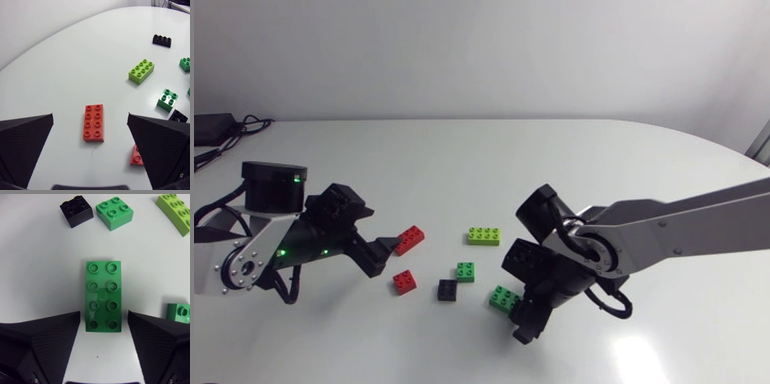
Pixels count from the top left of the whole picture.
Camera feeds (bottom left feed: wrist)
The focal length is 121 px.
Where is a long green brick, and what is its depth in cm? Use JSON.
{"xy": [103, 294], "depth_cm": 10.1}
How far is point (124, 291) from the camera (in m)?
0.121
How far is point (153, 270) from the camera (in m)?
0.123
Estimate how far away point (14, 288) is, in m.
0.127
